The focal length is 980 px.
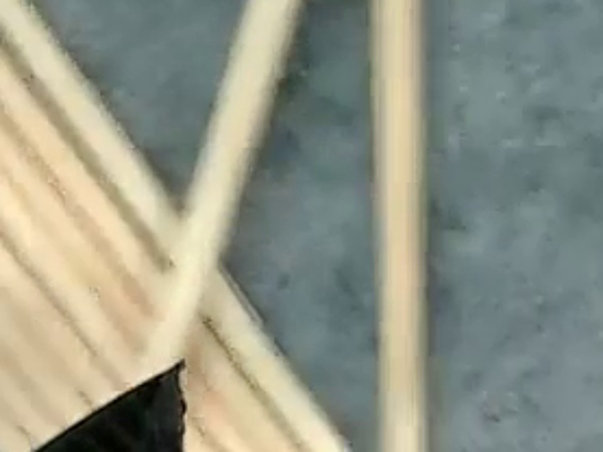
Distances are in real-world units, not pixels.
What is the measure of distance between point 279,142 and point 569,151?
4.1 centimetres

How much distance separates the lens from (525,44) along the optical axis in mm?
140

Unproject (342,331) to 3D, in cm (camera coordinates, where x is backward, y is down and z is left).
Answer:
(-15.4, 1.7, -0.6)

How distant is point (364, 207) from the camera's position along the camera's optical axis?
14.8 cm

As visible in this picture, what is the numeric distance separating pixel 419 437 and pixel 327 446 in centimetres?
1.5

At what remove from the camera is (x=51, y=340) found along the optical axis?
15.4 centimetres

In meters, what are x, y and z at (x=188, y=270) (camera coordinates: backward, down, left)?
(-0.149, 0.007, 0.017)

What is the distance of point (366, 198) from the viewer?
147 millimetres

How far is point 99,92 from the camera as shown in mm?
145

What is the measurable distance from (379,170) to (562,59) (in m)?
0.029

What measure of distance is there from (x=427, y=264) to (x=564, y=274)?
0.066ft

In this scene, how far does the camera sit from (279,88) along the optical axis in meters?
0.143

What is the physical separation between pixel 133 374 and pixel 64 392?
0.042ft

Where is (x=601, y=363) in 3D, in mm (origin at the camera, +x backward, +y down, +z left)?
(-153, 21, -46)

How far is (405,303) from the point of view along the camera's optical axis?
5.94 inches

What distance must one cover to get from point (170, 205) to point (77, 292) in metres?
0.020

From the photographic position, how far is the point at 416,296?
0.496 ft

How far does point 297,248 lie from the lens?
150 mm
